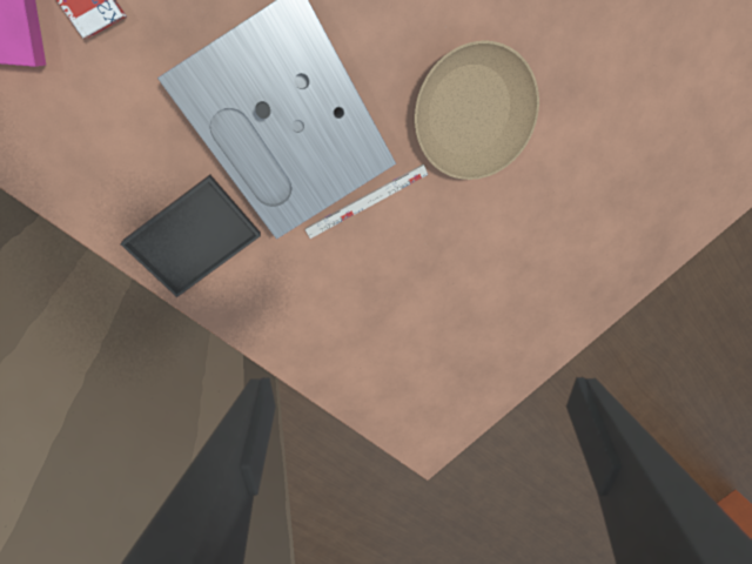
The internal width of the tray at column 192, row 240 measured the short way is 0.070 m.
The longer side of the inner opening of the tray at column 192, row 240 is 0.103 m.
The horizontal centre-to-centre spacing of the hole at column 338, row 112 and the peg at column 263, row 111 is 0.066 m.
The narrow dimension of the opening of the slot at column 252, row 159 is 0.035 m.
